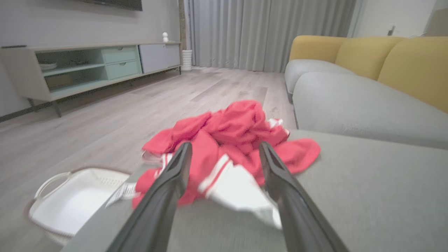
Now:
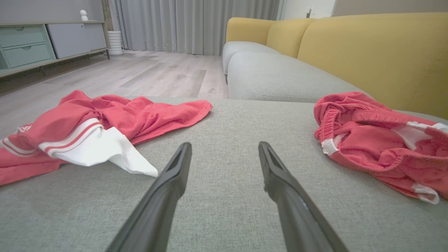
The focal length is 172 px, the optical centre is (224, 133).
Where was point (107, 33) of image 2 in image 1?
[182, 51]
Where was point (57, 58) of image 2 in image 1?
[143, 73]
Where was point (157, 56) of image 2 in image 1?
[220, 73]
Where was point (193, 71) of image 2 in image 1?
[254, 89]
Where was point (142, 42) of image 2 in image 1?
[208, 59]
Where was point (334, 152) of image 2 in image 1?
out of view
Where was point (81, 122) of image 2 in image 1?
[218, 159]
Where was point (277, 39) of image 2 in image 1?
[350, 57]
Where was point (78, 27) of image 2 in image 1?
[161, 47]
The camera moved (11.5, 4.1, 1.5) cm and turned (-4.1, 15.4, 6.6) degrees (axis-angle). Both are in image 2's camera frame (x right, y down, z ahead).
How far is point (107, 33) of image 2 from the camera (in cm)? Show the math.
Same point in image 1: (182, 51)
Lens distortion: too large to triangulate
Depth ~ 246.1 cm
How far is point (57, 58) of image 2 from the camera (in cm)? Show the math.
Same point in image 1: (143, 73)
Lens distortion: too large to triangulate
Depth ~ 166.2 cm
